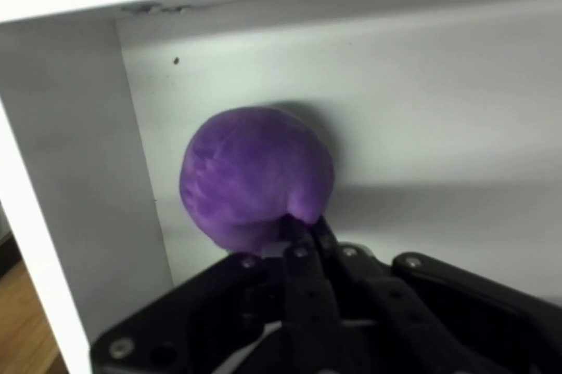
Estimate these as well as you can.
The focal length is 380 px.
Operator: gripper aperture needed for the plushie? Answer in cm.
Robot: 6 cm.
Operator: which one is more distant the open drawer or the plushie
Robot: The open drawer.
